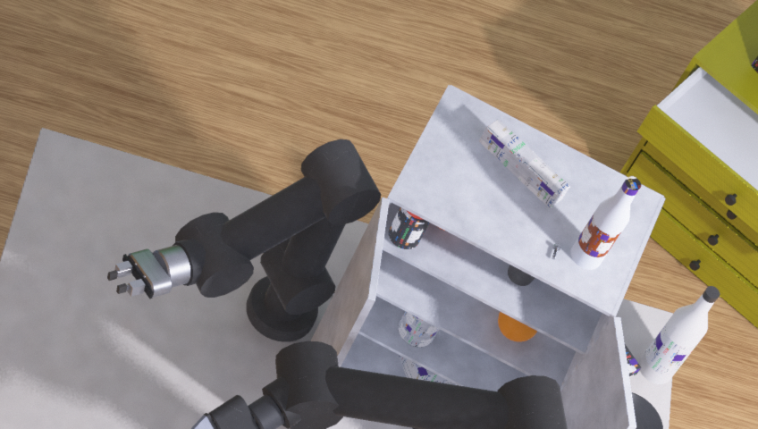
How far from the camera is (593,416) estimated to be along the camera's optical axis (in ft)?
12.841

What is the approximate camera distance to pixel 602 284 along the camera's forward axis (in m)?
3.907

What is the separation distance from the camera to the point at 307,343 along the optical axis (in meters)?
3.706

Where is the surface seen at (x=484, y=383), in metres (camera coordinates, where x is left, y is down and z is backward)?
(-0.207, 0.331, -4.210)

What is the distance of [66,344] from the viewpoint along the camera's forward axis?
13.654ft

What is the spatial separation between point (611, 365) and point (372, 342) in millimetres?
660

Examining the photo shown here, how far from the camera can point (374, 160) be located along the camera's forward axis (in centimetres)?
552.5

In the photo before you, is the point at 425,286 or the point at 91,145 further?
the point at 91,145

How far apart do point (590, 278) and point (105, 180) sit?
3.546 feet

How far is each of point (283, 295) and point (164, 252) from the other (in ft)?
1.098

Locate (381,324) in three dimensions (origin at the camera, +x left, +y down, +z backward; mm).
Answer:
(-4, 216, -4220)

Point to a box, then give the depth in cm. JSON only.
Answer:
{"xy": [524, 164], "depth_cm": 396.1}

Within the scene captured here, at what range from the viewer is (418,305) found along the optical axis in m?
4.103

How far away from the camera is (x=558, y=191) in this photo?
3945 mm

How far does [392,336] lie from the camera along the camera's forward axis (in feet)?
13.818

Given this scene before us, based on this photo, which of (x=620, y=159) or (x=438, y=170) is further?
(x=620, y=159)

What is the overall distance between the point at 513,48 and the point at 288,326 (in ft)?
5.970

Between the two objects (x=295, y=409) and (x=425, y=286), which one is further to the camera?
(x=425, y=286)
